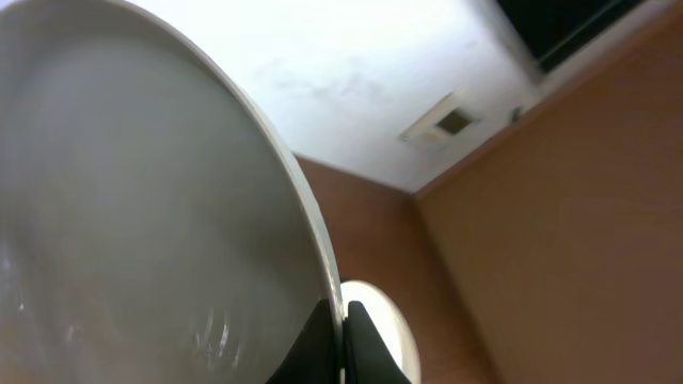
The distance from the camera to point (573, 365) comes out to 58 centimetres.
Point (424, 272) sits 74 centimetres from the camera.
The picture puts point (491, 26) at a depth of 54 centimetres.
The range from the camera to point (165, 176) is 14 centimetres.
Along the camera's viewing axis, point (124, 156) is 14 centimetres out.
